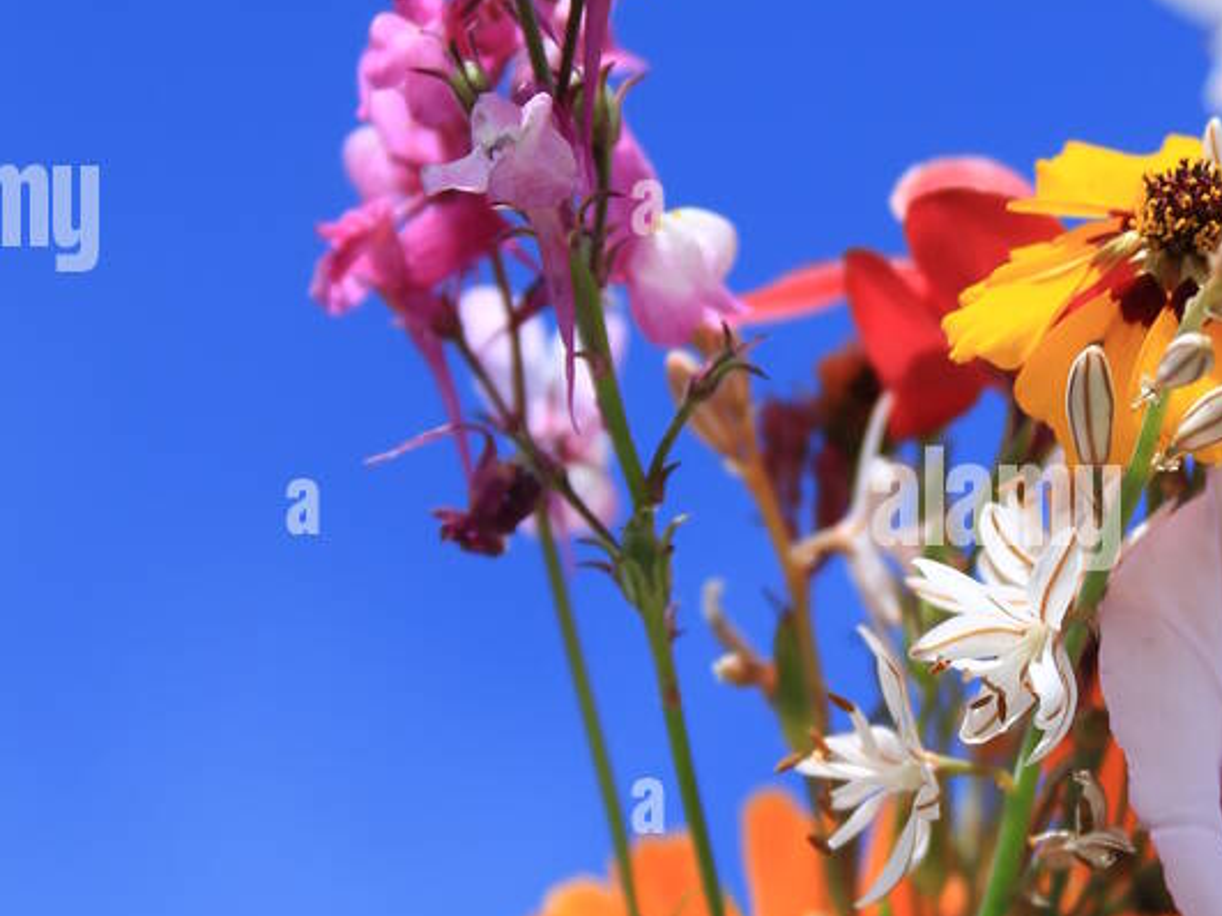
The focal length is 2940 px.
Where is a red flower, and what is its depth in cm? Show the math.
Location: (919, 286)
Edge pixels: (887, 433), (993, 164)
Size in the image = sqrt((993 - 887)^2 + (433 - 164)^2) = 289 px
Actual size: about 3.1 cm
Depth = focal length * actual size / size in the image = 2940 * 3.1 / 289 = 31.5 cm
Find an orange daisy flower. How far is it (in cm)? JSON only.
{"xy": [1163, 272], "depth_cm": 27.0}
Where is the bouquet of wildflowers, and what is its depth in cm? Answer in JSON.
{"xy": [967, 696], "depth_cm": 30.1}
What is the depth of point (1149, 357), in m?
0.270
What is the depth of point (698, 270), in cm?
28.3
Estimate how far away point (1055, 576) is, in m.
0.263
